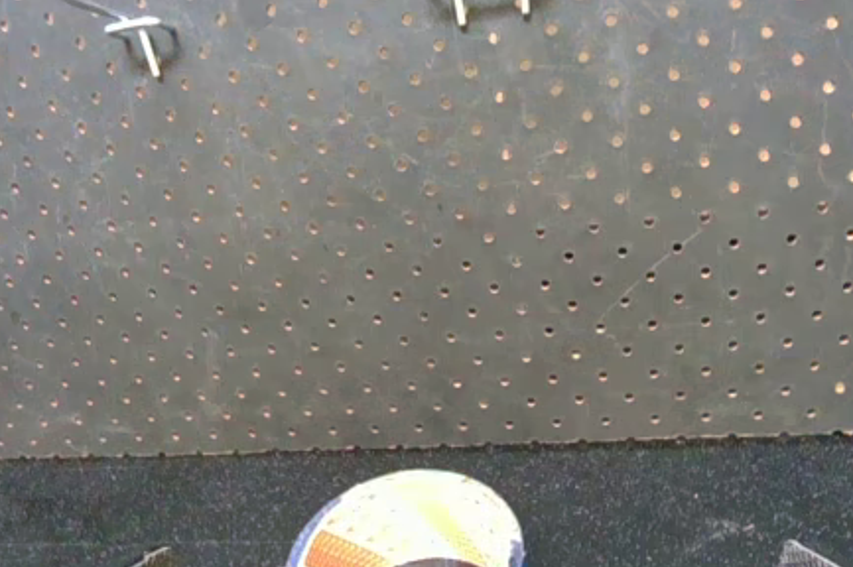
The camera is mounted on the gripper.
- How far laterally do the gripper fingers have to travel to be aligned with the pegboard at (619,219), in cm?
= right by 6.2
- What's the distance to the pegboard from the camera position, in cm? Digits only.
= 30.0
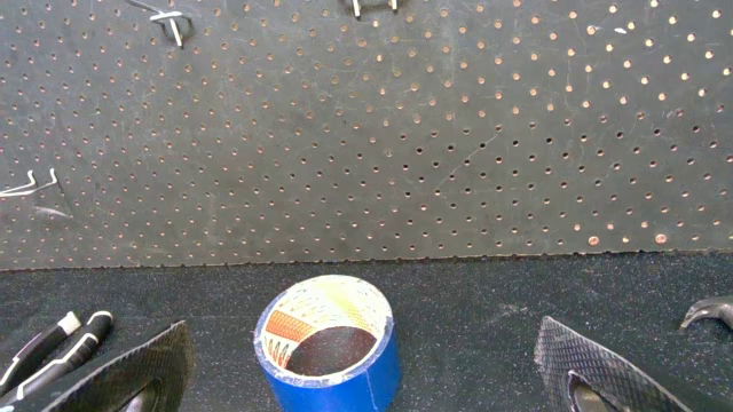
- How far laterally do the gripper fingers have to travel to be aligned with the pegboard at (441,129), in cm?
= right by 5.7
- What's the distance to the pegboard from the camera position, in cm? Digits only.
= 30.1
